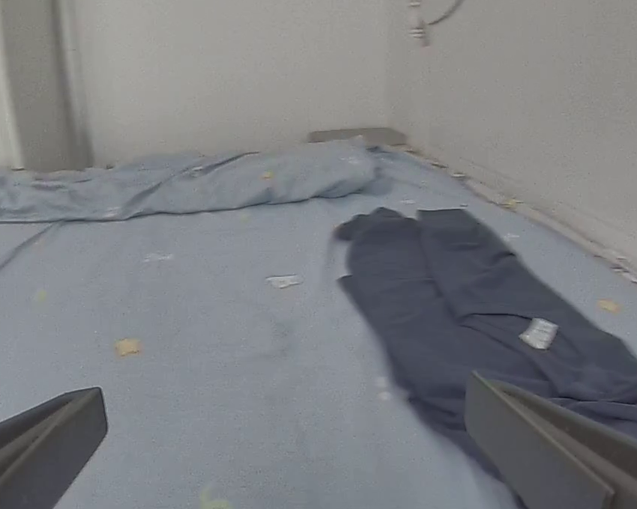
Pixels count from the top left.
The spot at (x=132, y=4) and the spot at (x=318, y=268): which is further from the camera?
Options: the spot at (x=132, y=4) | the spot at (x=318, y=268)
the spot at (x=132, y=4)
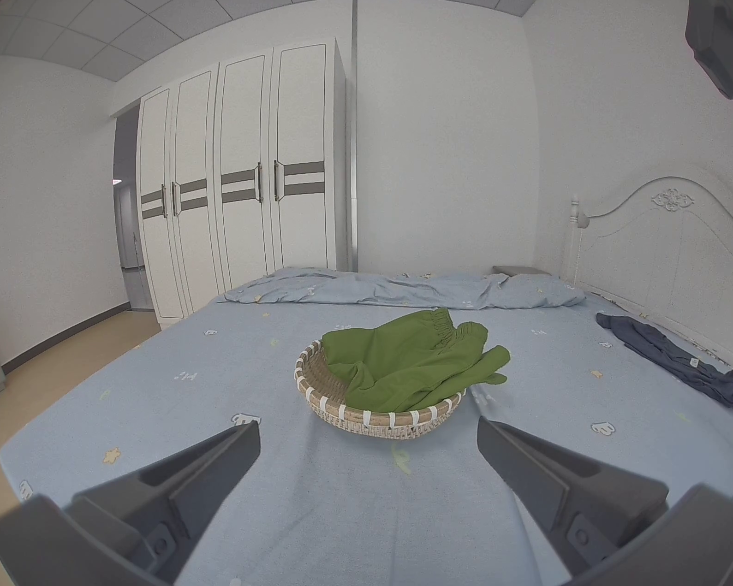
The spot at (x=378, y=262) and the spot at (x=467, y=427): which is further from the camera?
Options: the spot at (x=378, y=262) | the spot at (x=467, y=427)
the spot at (x=378, y=262)
